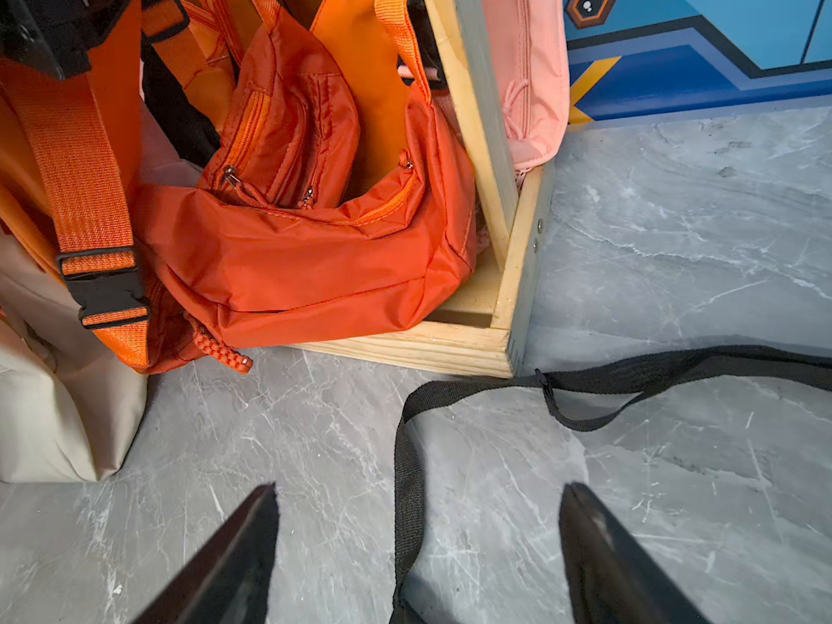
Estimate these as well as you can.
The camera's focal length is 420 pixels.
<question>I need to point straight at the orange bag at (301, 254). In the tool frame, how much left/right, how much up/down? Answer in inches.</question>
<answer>3.8 inches to the left and 1.9 inches down</answer>
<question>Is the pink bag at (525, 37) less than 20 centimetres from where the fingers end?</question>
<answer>no</answer>
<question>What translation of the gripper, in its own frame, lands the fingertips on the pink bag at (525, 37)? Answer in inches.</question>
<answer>3.4 inches to the right, 3.8 inches up and 13.0 inches forward</answer>
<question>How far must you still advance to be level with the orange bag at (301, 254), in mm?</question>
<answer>around 235 millimetres</answer>
